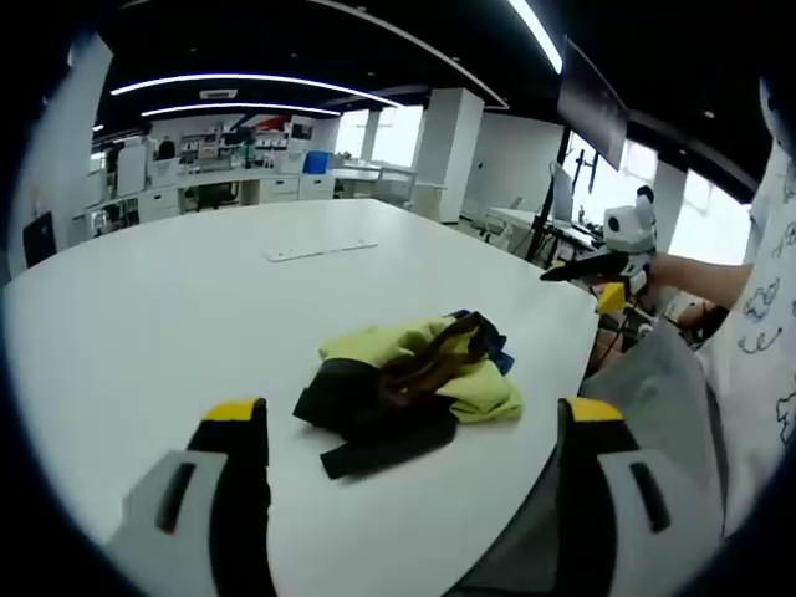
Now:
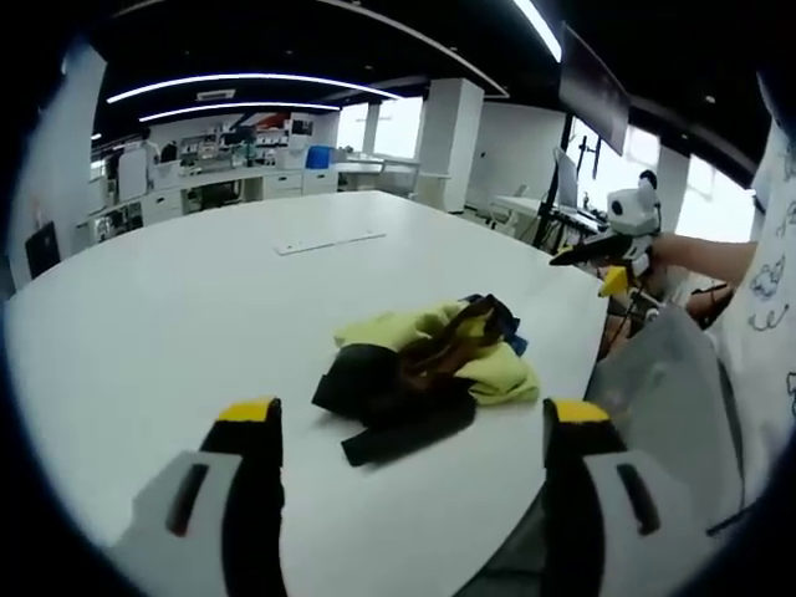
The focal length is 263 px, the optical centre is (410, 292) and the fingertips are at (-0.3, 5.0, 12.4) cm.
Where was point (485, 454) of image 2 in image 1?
[465, 471]
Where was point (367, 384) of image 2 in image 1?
[347, 399]
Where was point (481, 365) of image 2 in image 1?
[464, 382]
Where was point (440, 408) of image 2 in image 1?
[421, 425]
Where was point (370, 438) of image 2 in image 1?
[349, 452]
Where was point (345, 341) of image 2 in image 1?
[327, 354]
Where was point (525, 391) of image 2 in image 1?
[508, 409]
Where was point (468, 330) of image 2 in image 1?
[452, 347]
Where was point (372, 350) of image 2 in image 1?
[353, 365]
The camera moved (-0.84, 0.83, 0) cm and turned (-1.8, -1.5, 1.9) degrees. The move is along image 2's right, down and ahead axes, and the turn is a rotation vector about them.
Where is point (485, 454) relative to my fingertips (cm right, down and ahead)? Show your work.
Match in image 1: (465, 471)
Lens distortion: too large to triangulate
Depth ≈ 20.6 cm
Right of the camera ≈ 7.1 cm
Down from the camera ≈ 15.4 cm
From the fingertips = (right, down, depth) - fingertips = (7.1, 15.4, 20.6) - (-0.3, 5.0, 12.4) = (7.4, 10.4, 8.2) cm
Would closing now pinch that exact spot? no
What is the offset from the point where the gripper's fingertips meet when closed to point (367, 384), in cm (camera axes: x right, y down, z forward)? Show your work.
Match in image 1: (347, 399)
Lens distortion: small
Corrected for the turn = (347, 399) rotated by (1.8, 1.5, -1.9) degrees = (358, 391)
Shift in x = 358 - 367 = -9 px, too small to triangulate
Depth ≈ 21.9 cm
Right of the camera ≈ -3.8 cm
Down from the camera ≈ 8.2 cm
From the fingertips = (right, down, depth) - fingertips = (-3.8, 8.2, 21.9) - (-0.3, 5.0, 12.4) = (-3.5, 3.2, 9.5) cm
Would closing now pinch that exact spot? no
